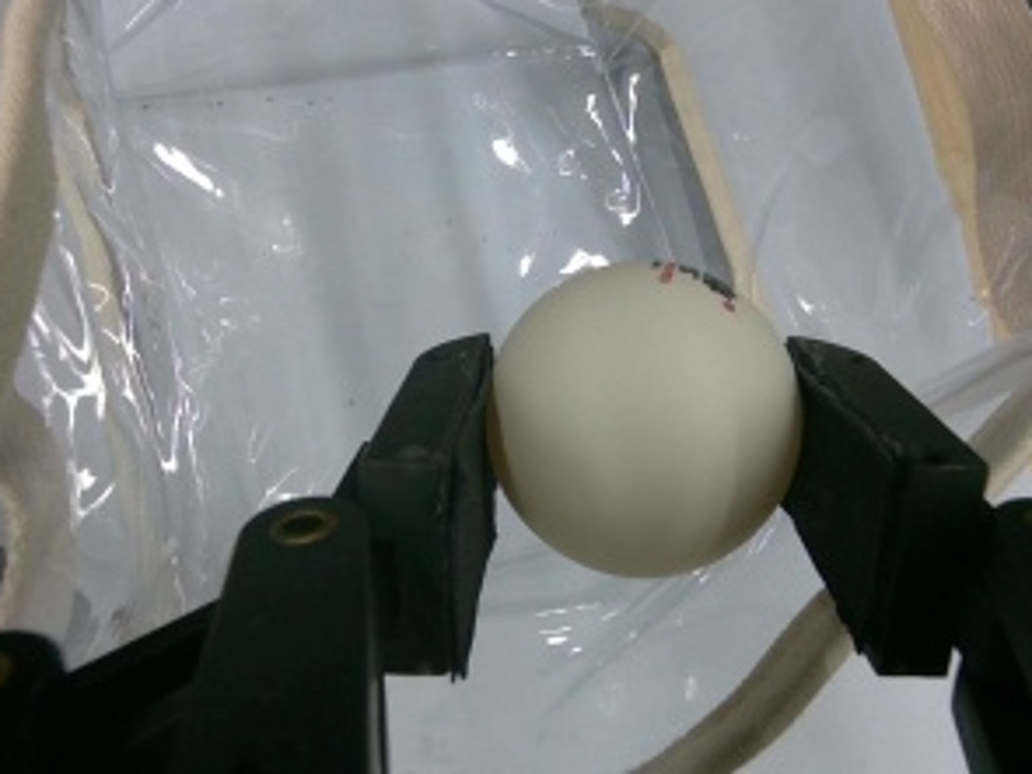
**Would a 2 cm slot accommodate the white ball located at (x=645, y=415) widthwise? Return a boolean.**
false

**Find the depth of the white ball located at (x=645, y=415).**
Roughly 8.2 cm.

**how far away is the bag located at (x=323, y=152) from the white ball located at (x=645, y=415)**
Approximately 26.1 cm.

